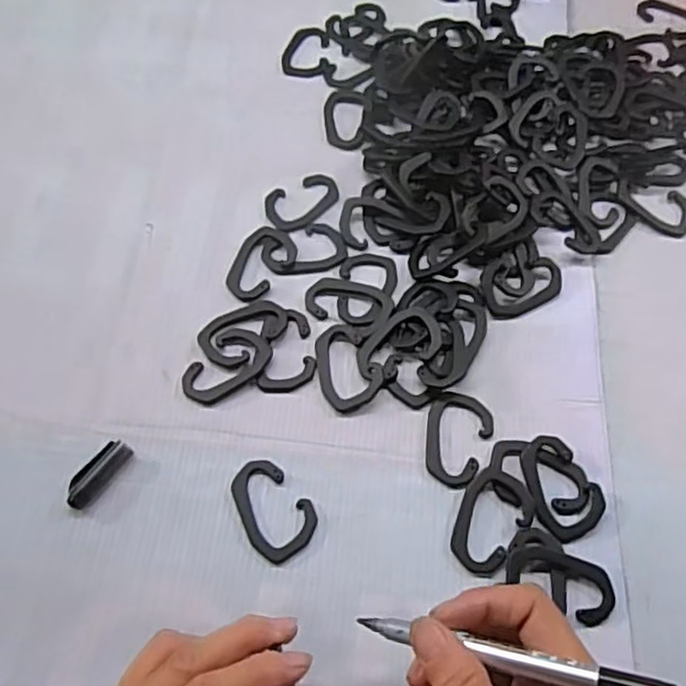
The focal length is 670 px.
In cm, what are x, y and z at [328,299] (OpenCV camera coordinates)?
(-0.9, -2.6, 40.9)

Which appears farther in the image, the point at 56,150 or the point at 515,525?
the point at 56,150

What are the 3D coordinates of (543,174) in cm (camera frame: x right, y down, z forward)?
(13.6, -11.4, 45.3)

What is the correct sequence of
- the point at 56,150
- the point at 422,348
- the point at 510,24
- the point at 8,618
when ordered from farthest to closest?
the point at 510,24, the point at 56,150, the point at 422,348, the point at 8,618

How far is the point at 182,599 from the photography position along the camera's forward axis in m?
0.326

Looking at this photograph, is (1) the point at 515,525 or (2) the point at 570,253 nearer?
(1) the point at 515,525

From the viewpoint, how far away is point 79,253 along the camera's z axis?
0.431 meters

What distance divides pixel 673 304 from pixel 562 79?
189 mm

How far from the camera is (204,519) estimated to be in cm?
34.5

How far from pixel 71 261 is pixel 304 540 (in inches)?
9.23

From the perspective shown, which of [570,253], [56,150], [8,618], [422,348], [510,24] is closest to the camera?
[8,618]

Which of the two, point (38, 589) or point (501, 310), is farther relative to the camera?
point (501, 310)

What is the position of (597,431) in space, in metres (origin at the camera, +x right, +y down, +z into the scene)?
(0.142, 0.049, 0.372)

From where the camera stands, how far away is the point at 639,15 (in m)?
0.547

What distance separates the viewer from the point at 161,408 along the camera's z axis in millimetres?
374

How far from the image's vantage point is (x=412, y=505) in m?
0.348

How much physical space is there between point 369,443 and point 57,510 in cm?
16.6

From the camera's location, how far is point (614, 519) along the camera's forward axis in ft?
1.138

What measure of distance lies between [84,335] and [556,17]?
17.55 inches

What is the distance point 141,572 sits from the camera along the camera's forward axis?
0.333 meters

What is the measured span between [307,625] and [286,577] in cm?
2.5

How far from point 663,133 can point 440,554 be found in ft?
1.126

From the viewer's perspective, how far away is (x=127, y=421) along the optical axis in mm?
373
